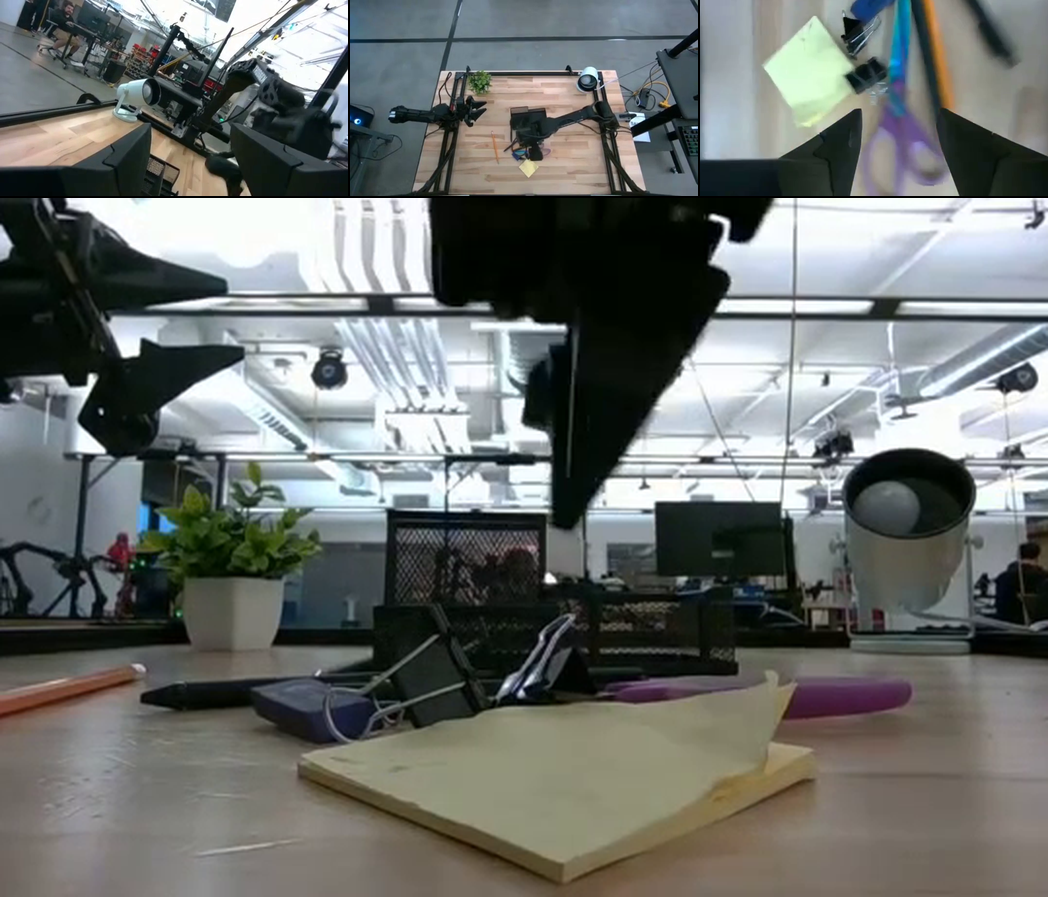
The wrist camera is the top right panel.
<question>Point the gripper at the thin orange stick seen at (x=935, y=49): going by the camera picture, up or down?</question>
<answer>up</answer>
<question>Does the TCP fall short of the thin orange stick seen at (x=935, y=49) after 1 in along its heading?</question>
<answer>yes</answer>
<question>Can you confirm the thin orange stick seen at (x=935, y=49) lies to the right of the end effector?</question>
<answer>yes</answer>
